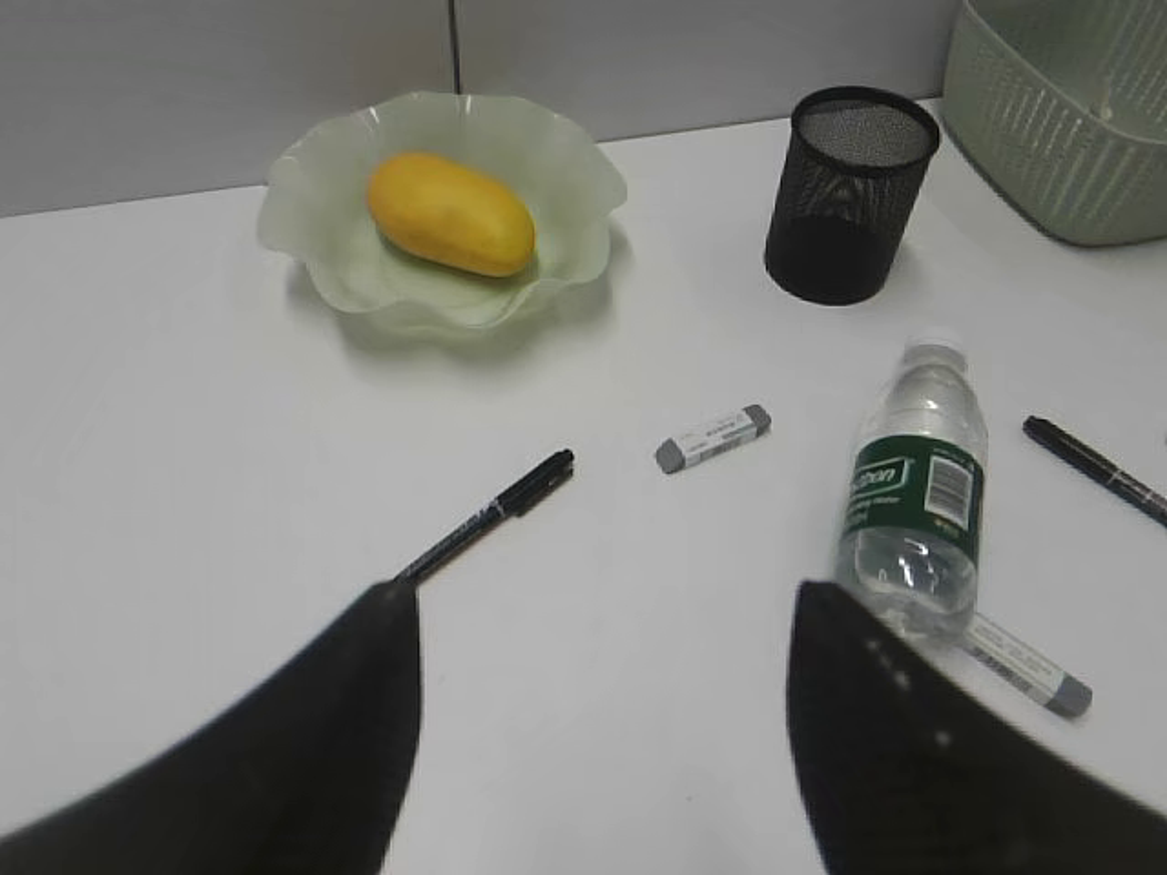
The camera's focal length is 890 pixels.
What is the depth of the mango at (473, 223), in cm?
58.3
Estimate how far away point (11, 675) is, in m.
0.396
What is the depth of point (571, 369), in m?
0.527
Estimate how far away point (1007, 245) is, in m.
0.613
